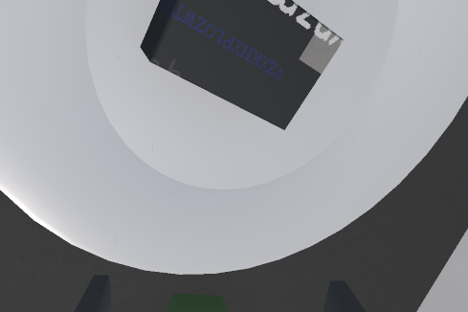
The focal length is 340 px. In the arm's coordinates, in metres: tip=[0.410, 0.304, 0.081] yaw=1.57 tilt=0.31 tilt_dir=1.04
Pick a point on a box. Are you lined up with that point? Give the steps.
Box: at (238, 39)
Spot straight below the gripper: (178, 193)
Error right in the image ~ 0.017 m
Error up in the image ~ 0.081 m
Image right, in the arm's axes = (cos(yaw), sin(yaw)) = (cos(1.57), sin(1.57)) = (0.001, 1.000)
Image up, in the arm's axes = (-sin(yaw), cos(yaw)) = (-1.000, 0.001)
Move = error right * image right + error up * image up = 0.017 * (0.001, 1.000) + 0.081 * (-1.000, 0.001) = (-0.081, 0.017) m
Goal = tip + move = (0.410, 0.304) + (-0.081, 0.017) = (0.329, 0.321) m
Length of the move = sqrt((-0.081)**2 + 0.017**2) = 0.083 m
Lined up (within 0.02 m)? 0.083 >= 0.02, so no
